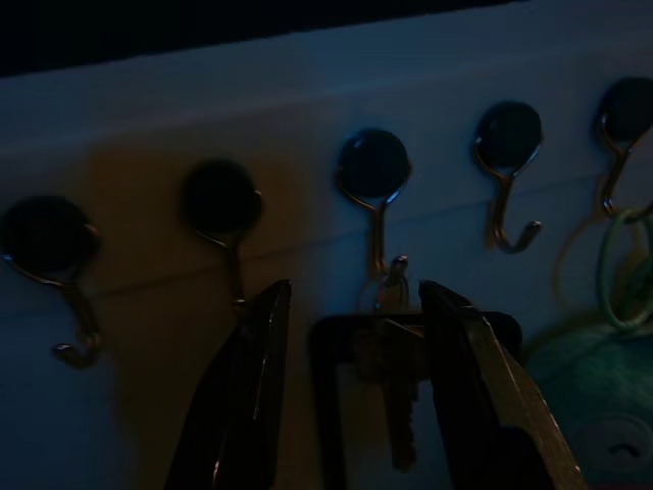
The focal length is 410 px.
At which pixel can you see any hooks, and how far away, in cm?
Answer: <374, 174>, 12 cm
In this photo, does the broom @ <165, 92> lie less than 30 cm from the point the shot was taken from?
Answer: I don't see any broom in this image.
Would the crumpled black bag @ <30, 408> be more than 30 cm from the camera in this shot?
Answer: I don't see a crumpled black bag.
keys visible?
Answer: yep
